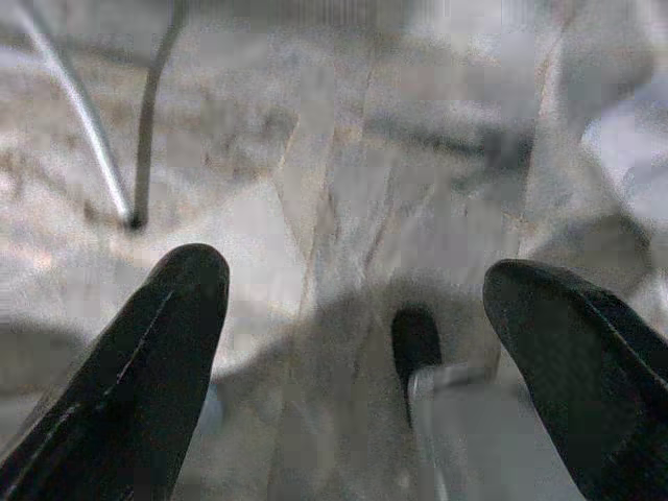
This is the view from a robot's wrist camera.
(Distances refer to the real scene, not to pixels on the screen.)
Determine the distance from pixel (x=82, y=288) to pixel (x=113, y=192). around 0.174 meters
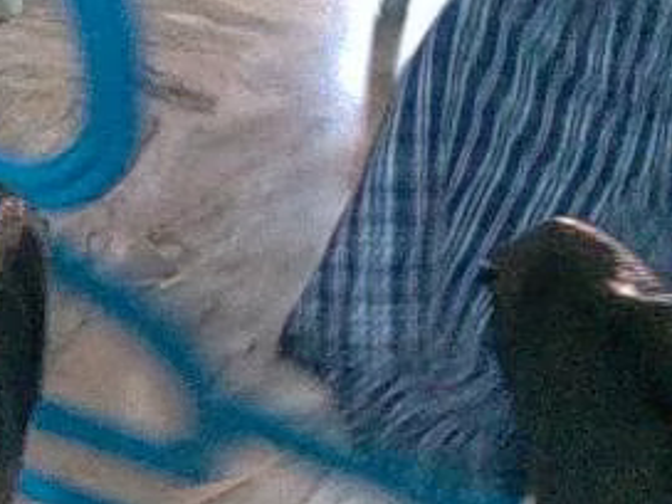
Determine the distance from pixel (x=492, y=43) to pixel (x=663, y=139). around 0.115 meters
